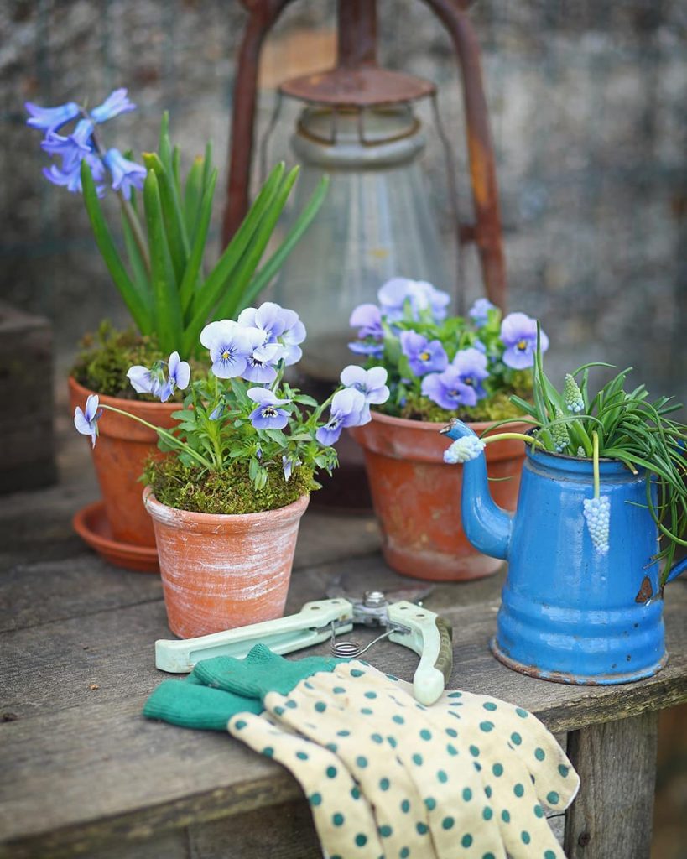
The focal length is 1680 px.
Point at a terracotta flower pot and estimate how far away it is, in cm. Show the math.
Location: (429, 497)
Edges: (397, 418), (465, 579)
Apparent span = √((465 − 397)² + (579 − 418)²) = 175 px
Physical span ≈ 11.6 cm
Depth = focal length × physical span ÷ apparent span = 1680 × 11.6 ÷ 175 = 111.4 cm
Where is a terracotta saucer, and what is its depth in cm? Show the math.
Location: (110, 546)
Edges: (75, 513), (156, 572)
Apparent span = √((156 − 75)² + (572 − 513)²) = 100 px
Physical span ≈ 6.8 cm
Depth = focal length × physical span ÷ apparent span = 1680 × 6.8 ÷ 100 = 114.2 cm
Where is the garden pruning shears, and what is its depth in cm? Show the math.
Location: (328, 627)
Edges: (155, 642), (452, 632)
Apparent span = √((452 − 155)² + (642 − 632)²) = 297 px
Physical span ≈ 17.9 cm
Depth = focal length × physical span ÷ apparent span = 1680 × 17.9 ÷ 297 = 101.3 cm
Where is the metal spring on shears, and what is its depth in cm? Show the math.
Location: (352, 646)
Edges: (329, 650), (392, 632)
Apparent span = √((392 − 329)² + (650 − 632)²) = 66 px
Physical span ≈ 4.0 cm
Depth = focal length × physical span ÷ apparent span = 1680 × 4.0 ÷ 66 = 101.8 cm
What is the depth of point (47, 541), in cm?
120.6
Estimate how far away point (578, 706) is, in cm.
97.4
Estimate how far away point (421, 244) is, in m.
1.274
